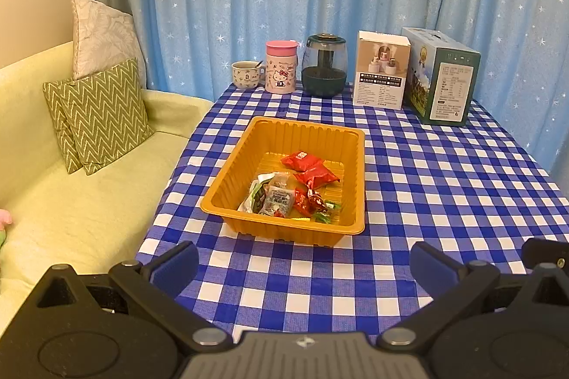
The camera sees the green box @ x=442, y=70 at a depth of 70.3 cm.
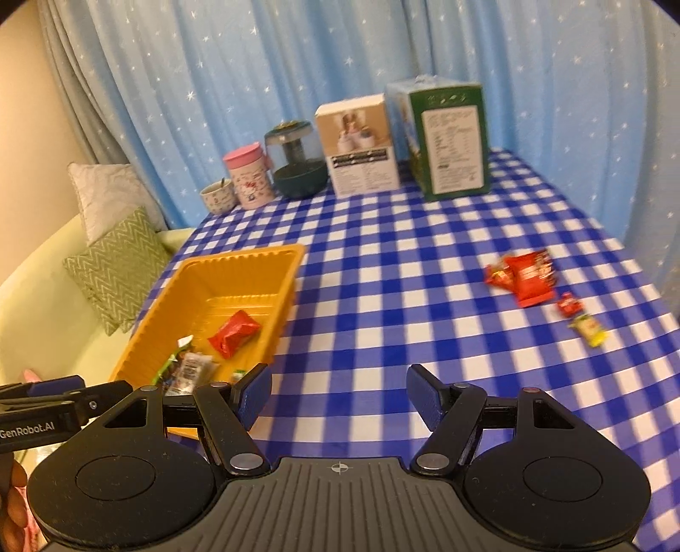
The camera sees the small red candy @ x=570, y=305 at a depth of 29.2 cm.
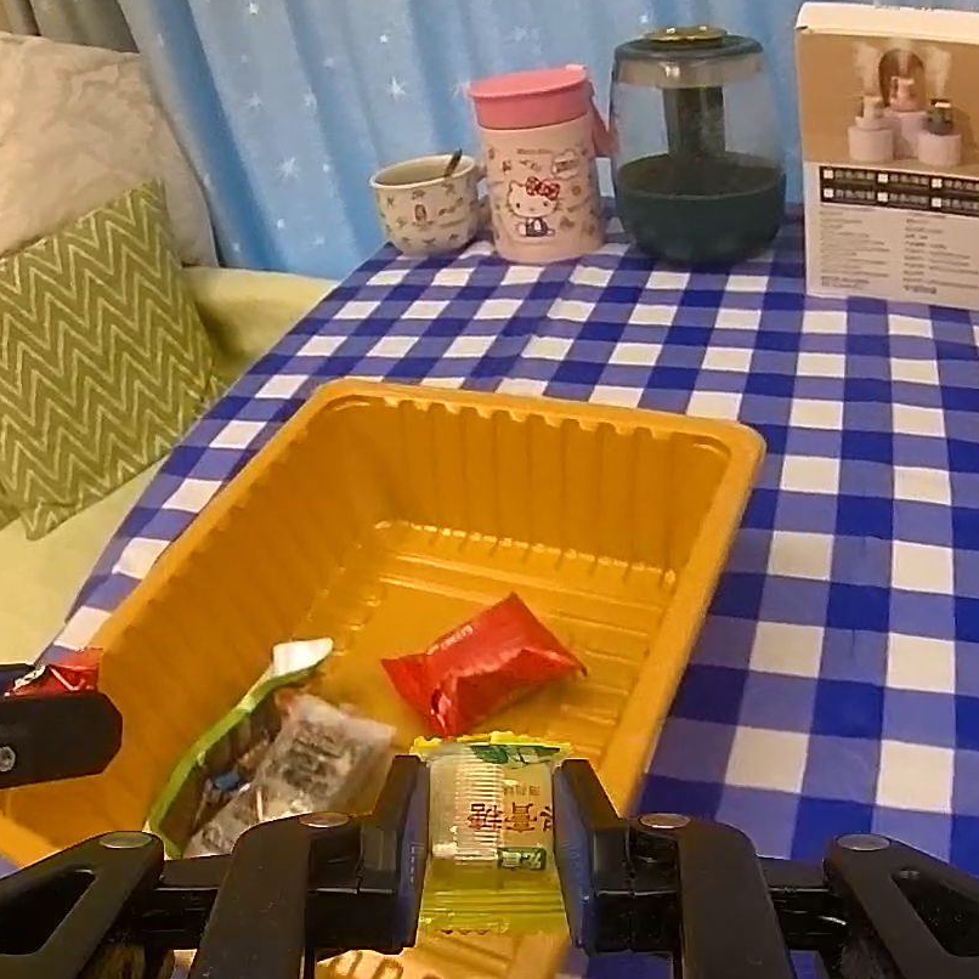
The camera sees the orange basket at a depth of 45.2 cm.
